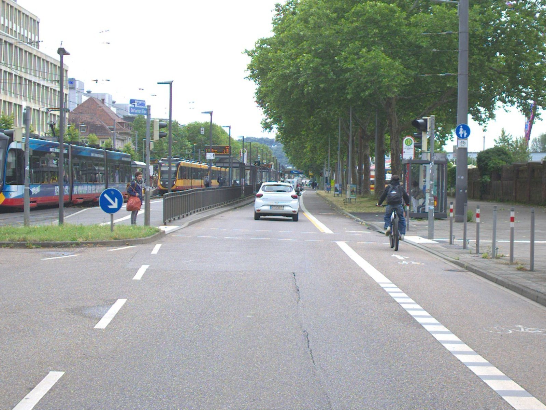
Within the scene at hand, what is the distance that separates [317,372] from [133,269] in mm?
10742

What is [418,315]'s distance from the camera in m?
14.6

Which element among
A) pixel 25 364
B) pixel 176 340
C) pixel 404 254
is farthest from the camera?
pixel 404 254

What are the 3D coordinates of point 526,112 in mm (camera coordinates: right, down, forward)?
(16127, -5867, 74485)

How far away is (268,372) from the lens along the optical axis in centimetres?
993

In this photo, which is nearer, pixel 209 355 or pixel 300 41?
pixel 209 355

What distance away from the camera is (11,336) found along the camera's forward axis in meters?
11.6

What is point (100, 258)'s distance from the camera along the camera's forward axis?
2277 cm

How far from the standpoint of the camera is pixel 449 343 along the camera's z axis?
39.6ft

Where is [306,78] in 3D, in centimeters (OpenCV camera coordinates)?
(182, -681, 6339)

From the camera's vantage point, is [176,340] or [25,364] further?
[176,340]

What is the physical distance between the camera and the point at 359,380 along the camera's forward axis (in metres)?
9.58

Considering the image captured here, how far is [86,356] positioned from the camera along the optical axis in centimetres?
1053

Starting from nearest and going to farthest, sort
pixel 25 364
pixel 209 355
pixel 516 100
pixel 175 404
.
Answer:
1. pixel 175 404
2. pixel 25 364
3. pixel 209 355
4. pixel 516 100

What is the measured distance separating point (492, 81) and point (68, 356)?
2151 inches

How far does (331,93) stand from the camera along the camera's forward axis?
240 ft

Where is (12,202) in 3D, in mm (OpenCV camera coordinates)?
(-10828, -96, 48608)

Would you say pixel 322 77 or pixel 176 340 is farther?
pixel 322 77

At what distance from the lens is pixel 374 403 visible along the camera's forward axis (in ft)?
27.9

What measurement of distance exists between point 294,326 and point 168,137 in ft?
67.3

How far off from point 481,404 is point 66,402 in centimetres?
304

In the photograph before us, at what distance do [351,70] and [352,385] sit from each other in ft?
176

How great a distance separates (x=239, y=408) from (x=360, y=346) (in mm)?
3666
